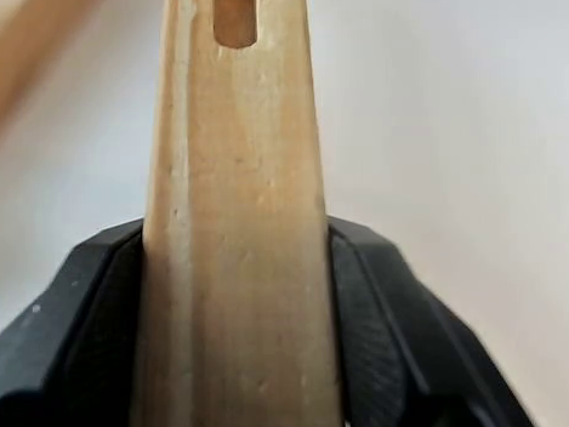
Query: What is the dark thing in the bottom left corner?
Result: A black gripper jaw
Query: Say how far the point @ (238, 195) is from the spot at pixel (157, 397). (Unit: centimeters)
Result: It's about 4.3 cm.
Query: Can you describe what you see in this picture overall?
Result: A pale wooden bar with a rounded slot near its top runs up the middle of the picture, with a dark gripper jaw on each side of it. Behind it is a plain, whitish background, and a blurry brownish strip crosses the upper left corner.
Query: Between the spot at pixel (302, 188) and the spot at pixel (276, 246), what's the distance? (Unit: centimeters)
Result: Roughly 1.5 cm in a straight line.
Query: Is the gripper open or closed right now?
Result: It looks closed around the piece of wood, with a jaw on either side of it.
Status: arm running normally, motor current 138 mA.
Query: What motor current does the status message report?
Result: The status message reports a motor current of 138 mA.
Query: what is distance between the spot at pixel (186, 301) and the spot at pixel (129, 263)
(Unit: centimeters)
Result: Roughly 1.4 cm in a straight line.
